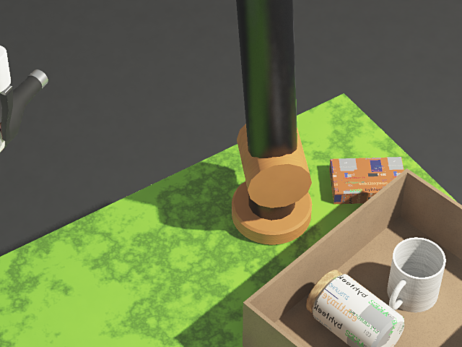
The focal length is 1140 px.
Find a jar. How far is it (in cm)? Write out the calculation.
Location: (354, 312)
Edge pixels: (338, 336), (371, 293)
Span in pixels = √((371 − 338)² + (336 − 293)²) = 54 px
Real span ≈ 8.6 cm
Depth = focal length × real span / span in pixels = 1140 × 8.6 / 54 = 181.6 cm
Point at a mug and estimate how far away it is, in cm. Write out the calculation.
Location: (418, 264)
Edge pixels: (410, 311), (422, 239)
Span in pixels = √((422 − 410)² + (311 − 239)²) = 73 px
Real span ≈ 12.2 cm
Depth = focal length × real span / span in pixels = 1140 × 12.2 / 73 = 190.5 cm
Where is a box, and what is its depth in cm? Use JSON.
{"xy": [362, 177], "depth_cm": 206.2}
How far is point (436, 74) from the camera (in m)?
3.38
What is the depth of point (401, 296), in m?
1.88
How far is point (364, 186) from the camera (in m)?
2.05
